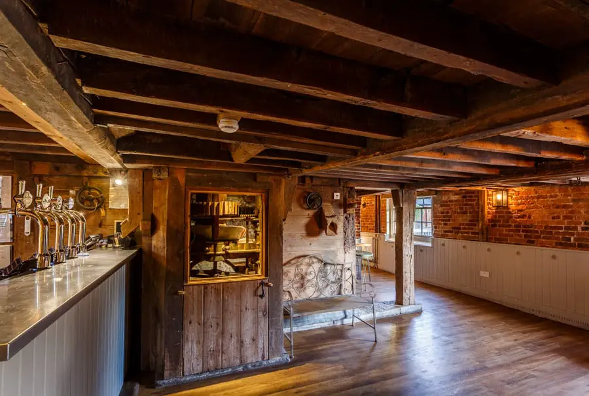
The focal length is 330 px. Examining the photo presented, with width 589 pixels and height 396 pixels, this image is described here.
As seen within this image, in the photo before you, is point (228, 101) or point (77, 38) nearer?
point (77, 38)

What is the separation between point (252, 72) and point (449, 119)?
97 centimetres

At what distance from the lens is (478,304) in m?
5.29

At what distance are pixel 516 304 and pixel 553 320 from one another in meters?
0.55

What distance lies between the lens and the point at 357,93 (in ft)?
4.14

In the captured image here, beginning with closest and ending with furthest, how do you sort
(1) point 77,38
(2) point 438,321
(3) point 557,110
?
(1) point 77,38
(3) point 557,110
(2) point 438,321

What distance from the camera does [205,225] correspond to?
3.46 m

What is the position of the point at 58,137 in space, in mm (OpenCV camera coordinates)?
(-1311, -334, 1809)

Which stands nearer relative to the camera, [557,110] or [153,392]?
[557,110]

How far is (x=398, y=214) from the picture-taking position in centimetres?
496

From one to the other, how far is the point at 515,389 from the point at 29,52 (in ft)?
12.5

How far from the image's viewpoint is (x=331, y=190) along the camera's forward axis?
195 inches

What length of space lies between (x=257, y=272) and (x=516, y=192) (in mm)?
4578

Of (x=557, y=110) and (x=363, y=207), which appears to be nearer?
(x=557, y=110)

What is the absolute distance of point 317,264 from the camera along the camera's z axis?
4.82 m

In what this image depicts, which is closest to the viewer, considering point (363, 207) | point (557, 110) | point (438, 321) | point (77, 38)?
point (77, 38)

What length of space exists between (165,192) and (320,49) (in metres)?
2.28

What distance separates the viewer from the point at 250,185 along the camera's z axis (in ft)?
10.6

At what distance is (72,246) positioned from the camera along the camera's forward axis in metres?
2.26

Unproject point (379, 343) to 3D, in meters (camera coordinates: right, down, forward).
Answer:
(0.97, 1.68, 3.74)

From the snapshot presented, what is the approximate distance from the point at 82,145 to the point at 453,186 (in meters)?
3.96

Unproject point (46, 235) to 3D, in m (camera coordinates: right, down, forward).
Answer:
(-1.38, 0.21, 1.81)

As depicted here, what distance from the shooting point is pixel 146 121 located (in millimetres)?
1771
